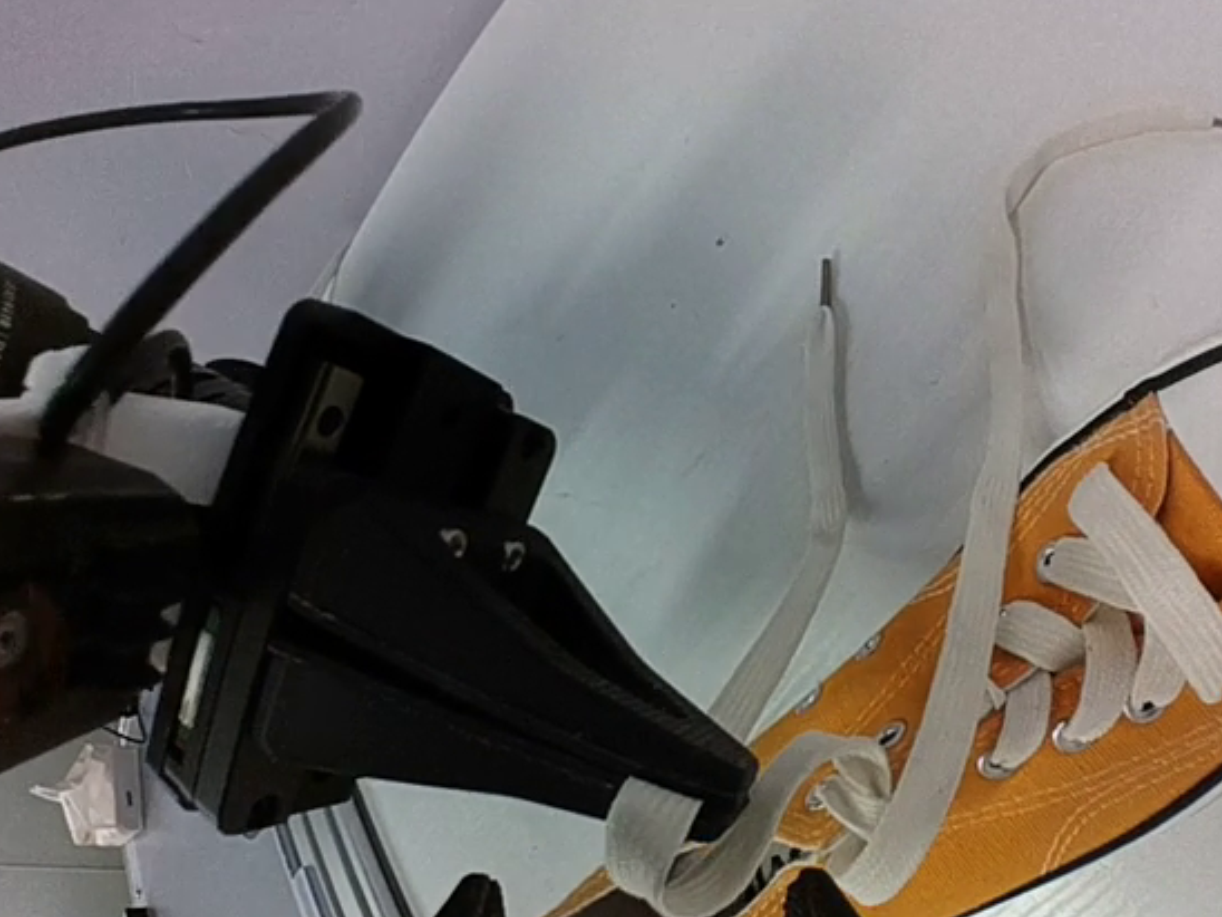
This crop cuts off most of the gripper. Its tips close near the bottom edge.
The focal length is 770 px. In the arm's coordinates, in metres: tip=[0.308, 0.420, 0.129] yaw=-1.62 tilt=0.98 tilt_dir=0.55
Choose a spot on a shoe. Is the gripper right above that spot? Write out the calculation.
Shoe: at (1145, 603)
Spot straight below the gripper: (848, 844)
Gap right in the image ≈ 0.059 m
Gap up in the image ≈ 0.040 m
Image right, in the arm's axes = (cos(yaw), sin(yaw)) = (cos(-1.62), sin(-1.62)) = (-0.049, -0.999)
Image up, in the arm's axes = (-sin(yaw), cos(yaw)) = (0.999, -0.049)
Move = gap right · image right + gap up · image up = 0.059 · (-0.049, -0.999) + 0.040 · (0.999, -0.049) = (0.037, -0.061) m
New position = tip + move = (0.308, 0.420) + (0.037, -0.061) = (0.345, 0.359) m
Length of the move = √(0.037² + (-0.061)²) = 0.071 m
Lined up (within 0.02 m)? 0.071 ≥ 0.02, so no
